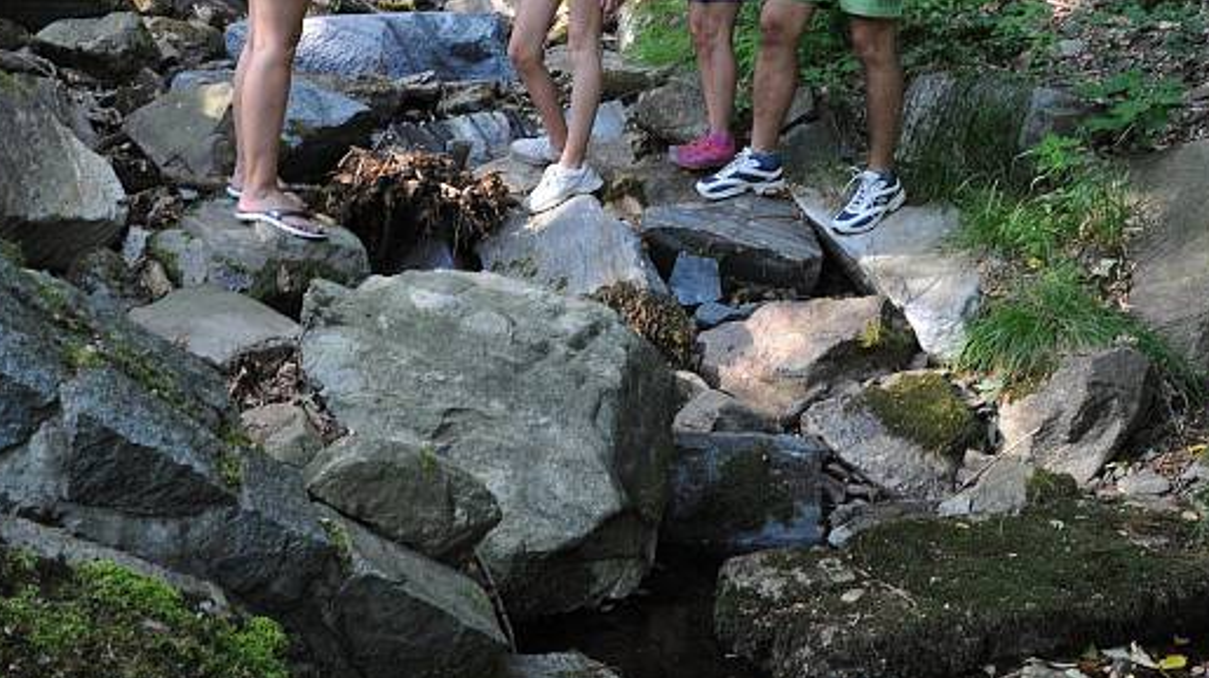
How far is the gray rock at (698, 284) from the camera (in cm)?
637.3
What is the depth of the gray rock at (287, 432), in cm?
428.1
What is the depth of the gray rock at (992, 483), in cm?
512.9
